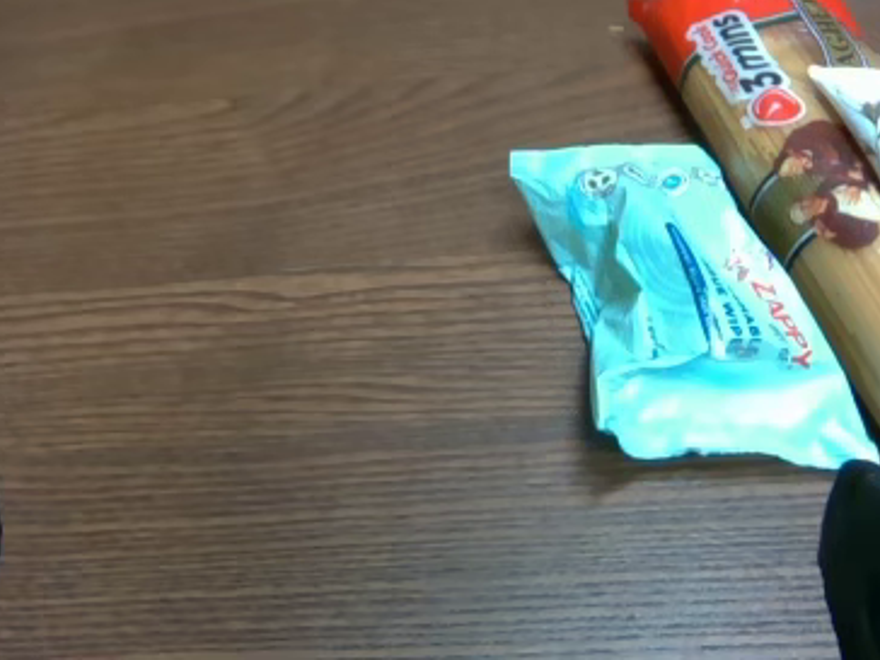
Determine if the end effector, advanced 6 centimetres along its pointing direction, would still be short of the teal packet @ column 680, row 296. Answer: yes
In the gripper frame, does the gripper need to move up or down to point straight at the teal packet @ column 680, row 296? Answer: down
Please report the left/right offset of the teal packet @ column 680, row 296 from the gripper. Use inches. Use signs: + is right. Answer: +3.5
